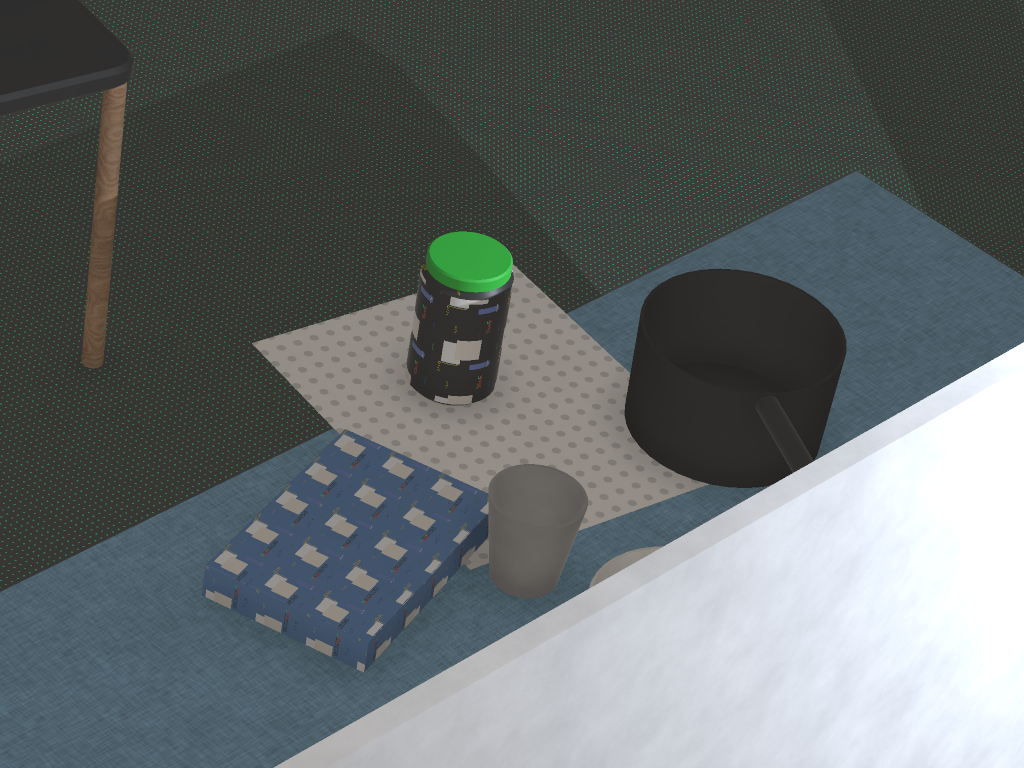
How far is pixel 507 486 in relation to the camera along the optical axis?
10.202 feet

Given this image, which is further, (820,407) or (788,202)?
(788,202)

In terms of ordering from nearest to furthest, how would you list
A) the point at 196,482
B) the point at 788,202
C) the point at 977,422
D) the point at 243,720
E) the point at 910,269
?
the point at 977,422, the point at 243,720, the point at 910,269, the point at 196,482, the point at 788,202

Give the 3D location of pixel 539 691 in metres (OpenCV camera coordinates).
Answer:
(0.019, 0.208, 2.324)

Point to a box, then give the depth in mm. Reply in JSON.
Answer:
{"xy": [350, 549], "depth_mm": 3071}

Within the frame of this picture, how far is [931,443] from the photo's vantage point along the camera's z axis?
2571mm

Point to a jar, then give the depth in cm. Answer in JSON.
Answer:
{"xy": [460, 318], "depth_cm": 324.9}

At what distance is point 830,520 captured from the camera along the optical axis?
8.249 feet

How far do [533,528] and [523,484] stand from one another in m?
0.085

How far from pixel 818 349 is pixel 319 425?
117.5cm

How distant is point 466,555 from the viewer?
10.271 feet

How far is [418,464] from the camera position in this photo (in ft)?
10.436

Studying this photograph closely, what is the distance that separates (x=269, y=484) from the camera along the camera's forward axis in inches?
125.46

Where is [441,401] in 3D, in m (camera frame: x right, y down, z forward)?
(-0.068, 0.017, 3.310)

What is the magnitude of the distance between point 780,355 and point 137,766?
2.812ft

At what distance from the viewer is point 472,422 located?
3.303 m

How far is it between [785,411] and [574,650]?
36.96 inches

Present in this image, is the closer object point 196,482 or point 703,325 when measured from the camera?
point 703,325

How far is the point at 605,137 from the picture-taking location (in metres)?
5.023
